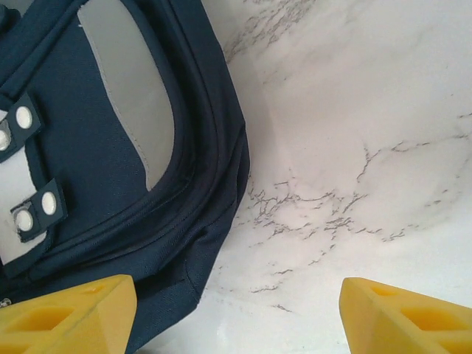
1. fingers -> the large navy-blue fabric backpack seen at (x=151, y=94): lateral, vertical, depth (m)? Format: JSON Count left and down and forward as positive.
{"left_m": 0.045, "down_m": -0.047, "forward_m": 0.081}
